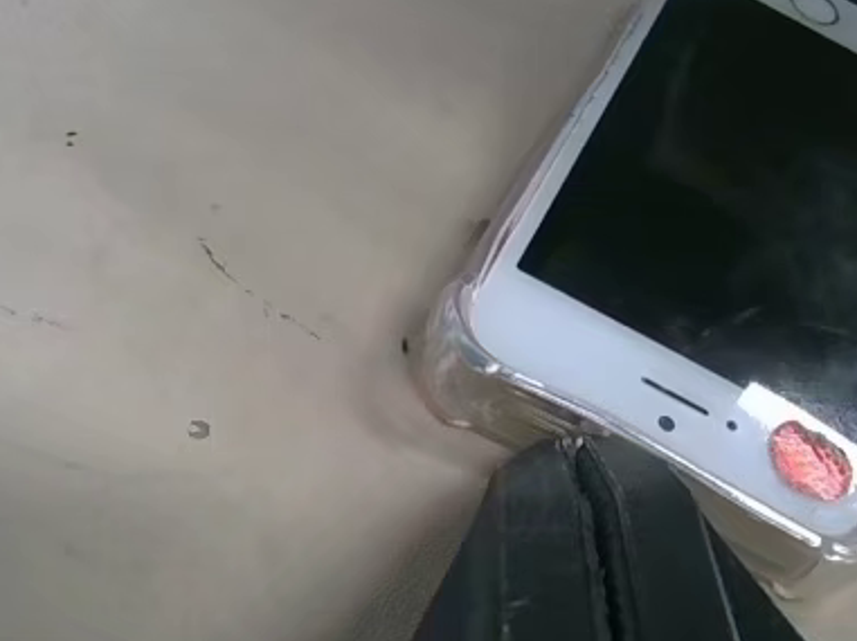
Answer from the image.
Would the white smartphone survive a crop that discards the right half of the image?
No
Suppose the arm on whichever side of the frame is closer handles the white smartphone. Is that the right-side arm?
Yes
